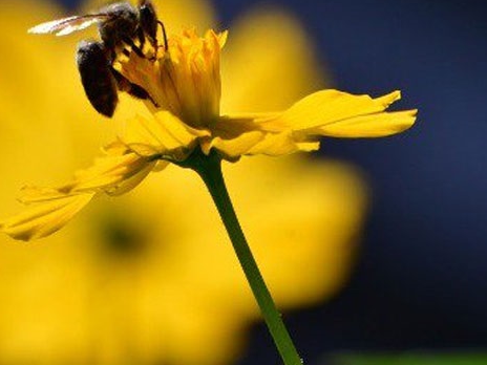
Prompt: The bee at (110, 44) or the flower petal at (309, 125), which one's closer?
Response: That would be the flower petal.

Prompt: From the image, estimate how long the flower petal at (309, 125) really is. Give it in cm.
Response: It measures roughly 2.1 cm.

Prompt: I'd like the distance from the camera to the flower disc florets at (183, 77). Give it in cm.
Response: The flower disc florets at (183, 77) sits about 26.8 cm away.

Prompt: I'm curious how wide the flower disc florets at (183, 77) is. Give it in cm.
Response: Somewhere near 1.0 cm.

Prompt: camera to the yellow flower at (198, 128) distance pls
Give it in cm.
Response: 26.4 cm from the camera.

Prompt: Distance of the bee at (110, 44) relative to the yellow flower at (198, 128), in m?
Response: I'd say 0.035 m.

